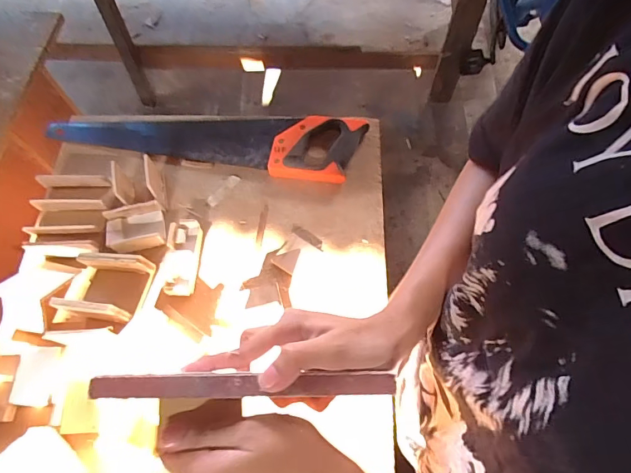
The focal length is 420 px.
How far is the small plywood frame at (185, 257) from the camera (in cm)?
60.2
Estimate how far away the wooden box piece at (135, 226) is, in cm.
62.2
